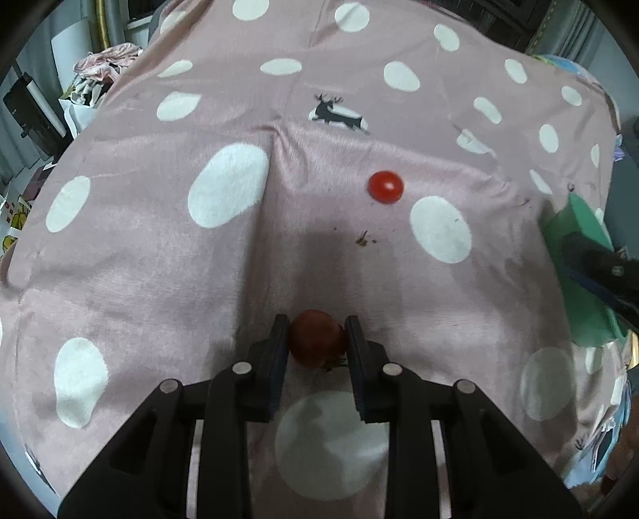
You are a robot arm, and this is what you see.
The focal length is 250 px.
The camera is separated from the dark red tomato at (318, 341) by 10.5 cm.
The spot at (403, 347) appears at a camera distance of 14.4 cm.
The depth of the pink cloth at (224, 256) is 12.8 cm.
